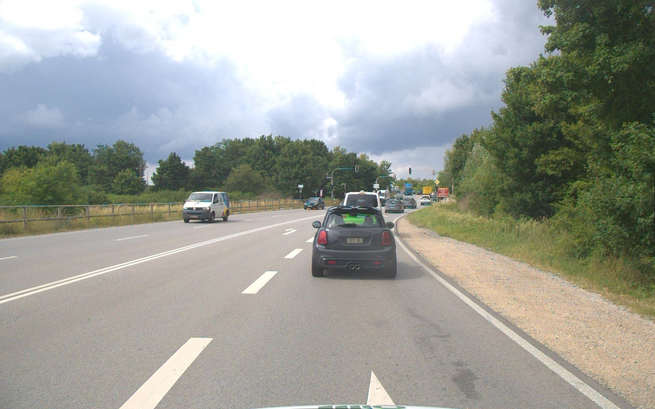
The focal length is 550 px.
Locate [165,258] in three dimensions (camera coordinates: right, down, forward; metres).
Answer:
(-4.47, 1.46, 14.72)

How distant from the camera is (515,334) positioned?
20.8 ft

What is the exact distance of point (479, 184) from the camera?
142ft

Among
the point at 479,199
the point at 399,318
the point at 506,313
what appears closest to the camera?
the point at 399,318

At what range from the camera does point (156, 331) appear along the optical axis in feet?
20.9

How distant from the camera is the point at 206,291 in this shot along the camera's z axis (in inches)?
367

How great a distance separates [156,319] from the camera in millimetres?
7019

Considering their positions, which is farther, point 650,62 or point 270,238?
point 270,238

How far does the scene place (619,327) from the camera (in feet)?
24.8

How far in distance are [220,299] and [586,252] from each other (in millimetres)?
12190

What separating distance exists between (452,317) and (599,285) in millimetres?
6617

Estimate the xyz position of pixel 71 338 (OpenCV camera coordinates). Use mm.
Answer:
(-2890, 1446, 6088)

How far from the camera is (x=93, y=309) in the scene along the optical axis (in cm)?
766

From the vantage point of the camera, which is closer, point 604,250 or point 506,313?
point 506,313

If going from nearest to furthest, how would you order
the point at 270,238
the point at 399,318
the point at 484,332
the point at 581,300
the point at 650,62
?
the point at 484,332 → the point at 399,318 → the point at 581,300 → the point at 650,62 → the point at 270,238

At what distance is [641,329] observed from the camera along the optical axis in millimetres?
7593

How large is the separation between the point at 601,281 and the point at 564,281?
1.02 metres

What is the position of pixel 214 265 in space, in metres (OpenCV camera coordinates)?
(-2.81, 1.45, 13.05)

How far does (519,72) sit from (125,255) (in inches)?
449

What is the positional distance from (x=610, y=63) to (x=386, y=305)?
6.96 m

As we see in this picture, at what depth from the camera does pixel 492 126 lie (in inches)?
1242

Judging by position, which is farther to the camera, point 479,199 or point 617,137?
point 479,199

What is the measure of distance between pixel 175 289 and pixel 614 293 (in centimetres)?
845
